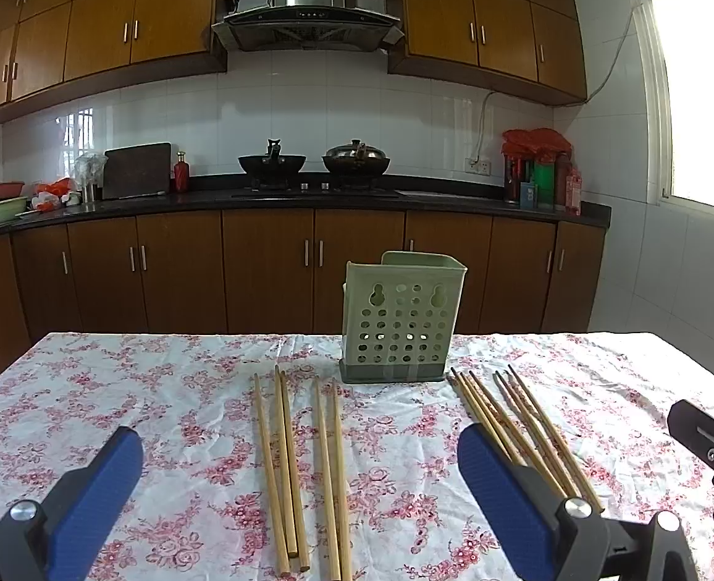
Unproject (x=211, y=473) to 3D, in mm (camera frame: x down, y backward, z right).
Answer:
(150, -268, -116)

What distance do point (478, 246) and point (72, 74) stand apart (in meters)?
2.150

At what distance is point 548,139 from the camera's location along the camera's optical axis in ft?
6.294

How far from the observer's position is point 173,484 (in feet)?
0.811

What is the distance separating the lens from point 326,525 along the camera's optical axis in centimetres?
23.2

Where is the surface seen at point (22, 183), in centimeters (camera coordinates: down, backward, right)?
(-72.5, -156.1, -196.7)

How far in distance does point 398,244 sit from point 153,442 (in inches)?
54.44

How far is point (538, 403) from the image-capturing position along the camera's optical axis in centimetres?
40.9

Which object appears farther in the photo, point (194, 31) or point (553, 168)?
point (553, 168)

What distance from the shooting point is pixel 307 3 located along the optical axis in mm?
1435

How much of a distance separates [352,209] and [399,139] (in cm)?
75.4

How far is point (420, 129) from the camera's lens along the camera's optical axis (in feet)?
6.548

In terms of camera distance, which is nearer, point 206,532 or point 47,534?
point 47,534

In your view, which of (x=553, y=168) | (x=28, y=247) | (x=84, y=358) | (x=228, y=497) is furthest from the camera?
(x=553, y=168)

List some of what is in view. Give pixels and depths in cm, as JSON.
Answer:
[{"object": "table", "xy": [120, 392], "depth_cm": 35.9}, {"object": "pale green perforated utensil holder", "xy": [398, 318], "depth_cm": 41.4}]

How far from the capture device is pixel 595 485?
10.61 inches

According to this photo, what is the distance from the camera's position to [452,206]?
61.79 inches

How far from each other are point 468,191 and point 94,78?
2.138m
